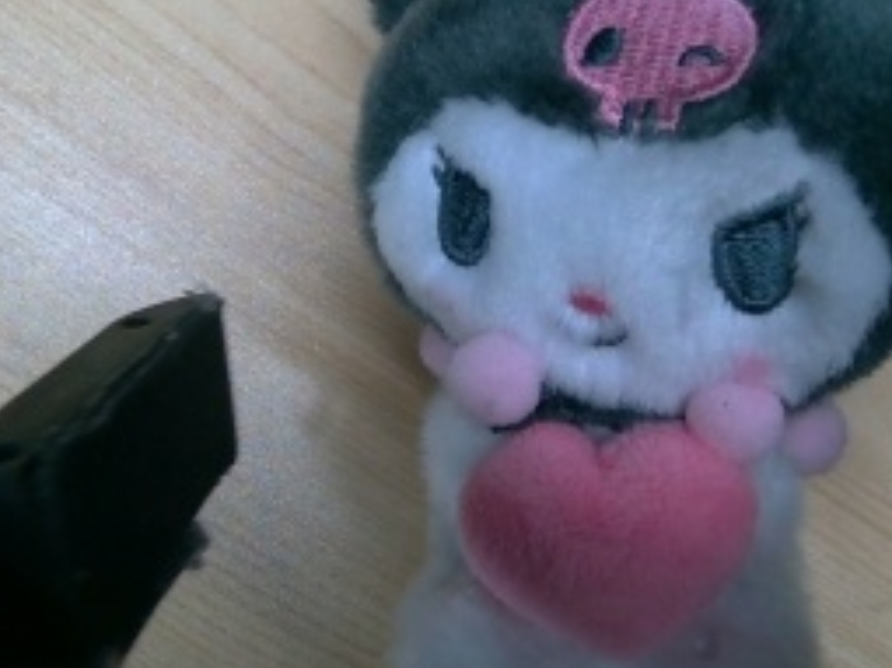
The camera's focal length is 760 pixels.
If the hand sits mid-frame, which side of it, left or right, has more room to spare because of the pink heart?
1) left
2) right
1
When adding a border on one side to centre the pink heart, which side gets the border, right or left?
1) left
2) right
2
